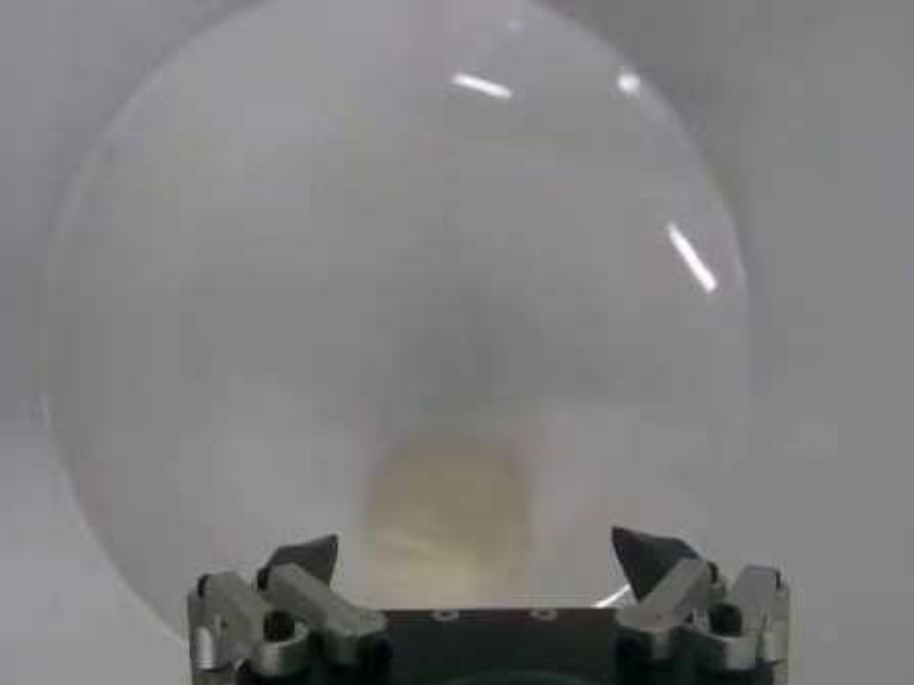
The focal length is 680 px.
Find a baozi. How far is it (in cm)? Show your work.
Pixel: (447, 505)
Edges: (367, 524), (530, 524)
Size in pixels = 530 − 367 = 163 px
True size ≈ 7.9 cm
Distance = focal length × true size ÷ size in pixels = 680 × 7.9 ÷ 163 = 33.0 cm
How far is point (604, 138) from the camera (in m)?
0.307
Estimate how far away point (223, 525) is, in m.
0.295
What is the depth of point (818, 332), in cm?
37.2
